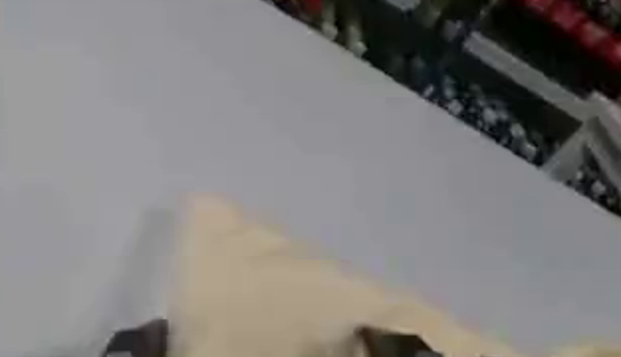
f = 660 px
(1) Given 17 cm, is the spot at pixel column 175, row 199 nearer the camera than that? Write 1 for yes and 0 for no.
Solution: 0
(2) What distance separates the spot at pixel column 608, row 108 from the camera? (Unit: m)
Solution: 1.241 m
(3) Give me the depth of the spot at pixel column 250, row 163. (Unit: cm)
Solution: 35.5 cm
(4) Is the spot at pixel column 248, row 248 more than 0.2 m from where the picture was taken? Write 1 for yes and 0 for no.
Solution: 1
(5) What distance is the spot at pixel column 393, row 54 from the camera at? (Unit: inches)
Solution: 53.3 in
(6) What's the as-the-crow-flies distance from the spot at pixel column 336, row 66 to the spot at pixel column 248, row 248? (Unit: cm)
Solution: 28.5 cm
